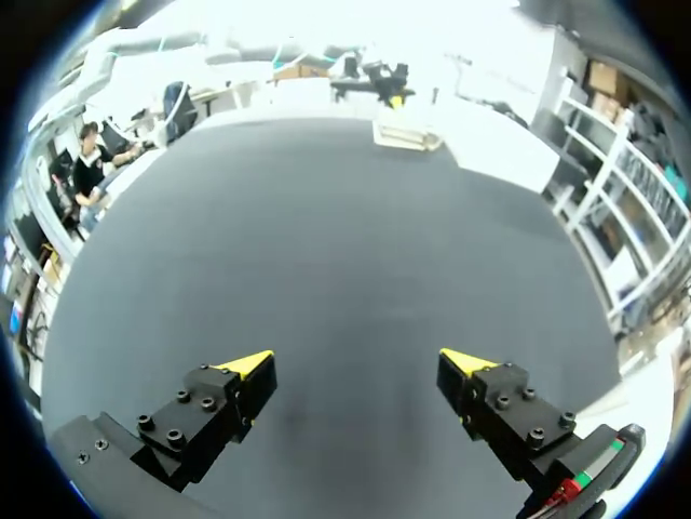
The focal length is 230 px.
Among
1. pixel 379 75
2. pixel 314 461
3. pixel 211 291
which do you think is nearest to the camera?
pixel 314 461

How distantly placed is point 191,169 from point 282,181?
0.291 meters

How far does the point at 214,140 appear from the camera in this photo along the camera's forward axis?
0.539 metres

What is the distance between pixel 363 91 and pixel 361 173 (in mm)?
1660

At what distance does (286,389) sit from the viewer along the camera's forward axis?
192 millimetres

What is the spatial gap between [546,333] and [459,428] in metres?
0.203

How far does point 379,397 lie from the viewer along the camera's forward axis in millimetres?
196

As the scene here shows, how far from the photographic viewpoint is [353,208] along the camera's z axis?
35.7 centimetres

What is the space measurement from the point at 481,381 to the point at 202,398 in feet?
0.330

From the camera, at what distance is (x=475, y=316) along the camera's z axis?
25.8 centimetres

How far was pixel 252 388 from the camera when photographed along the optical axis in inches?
3.30

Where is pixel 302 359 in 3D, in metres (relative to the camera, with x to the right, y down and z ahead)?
(-0.054, 0.090, 0.213)

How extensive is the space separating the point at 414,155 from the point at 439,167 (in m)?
0.072

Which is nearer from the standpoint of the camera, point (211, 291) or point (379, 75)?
point (211, 291)

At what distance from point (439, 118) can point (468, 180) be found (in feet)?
1.124

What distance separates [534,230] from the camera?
39.2 cm

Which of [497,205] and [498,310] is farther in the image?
[497,205]

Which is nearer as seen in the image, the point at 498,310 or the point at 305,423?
the point at 305,423

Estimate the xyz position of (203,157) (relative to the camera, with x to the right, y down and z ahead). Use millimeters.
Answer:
(-415, -303, 465)

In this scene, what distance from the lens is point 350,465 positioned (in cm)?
15.3

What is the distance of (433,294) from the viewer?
0.273 m

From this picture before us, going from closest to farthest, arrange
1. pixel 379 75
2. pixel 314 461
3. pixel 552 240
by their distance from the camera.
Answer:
pixel 314 461, pixel 552 240, pixel 379 75

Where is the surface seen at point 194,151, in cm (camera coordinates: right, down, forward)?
(-48.4, -35.1, 49.2)
